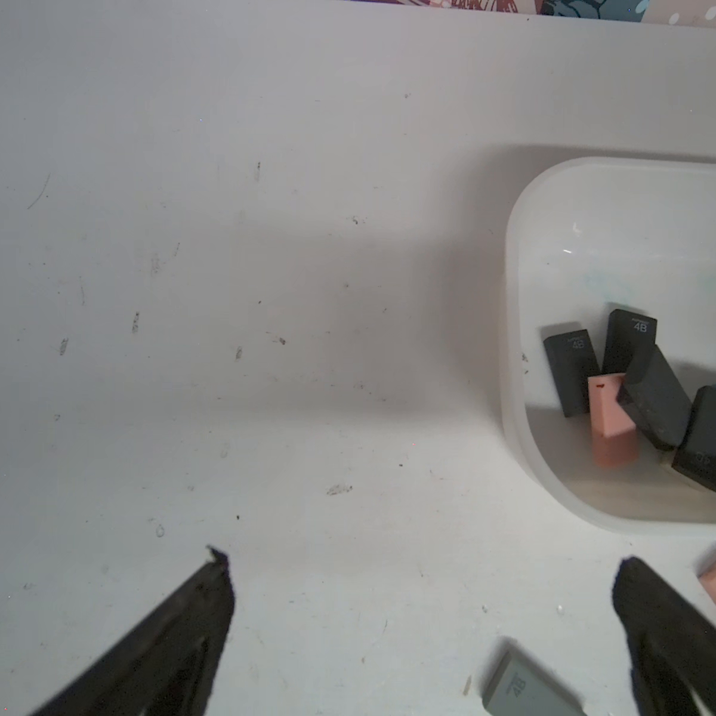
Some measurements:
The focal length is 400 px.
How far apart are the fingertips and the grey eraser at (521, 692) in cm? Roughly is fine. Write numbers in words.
Fourteen centimetres.

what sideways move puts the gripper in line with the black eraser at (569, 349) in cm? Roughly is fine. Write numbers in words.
Right nine centimetres.

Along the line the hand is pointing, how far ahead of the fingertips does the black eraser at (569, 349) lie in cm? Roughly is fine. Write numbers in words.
Fourteen centimetres.

